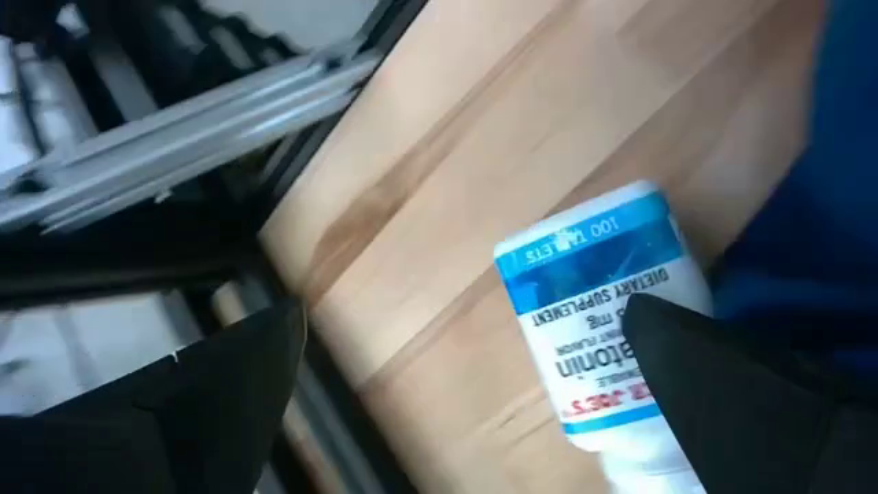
the blue label at (593, 266) approach depth from fingertips - 10 mm
end effector line-up move for the blue label at (593, 266) - right by 30 mm, up by 10 mm
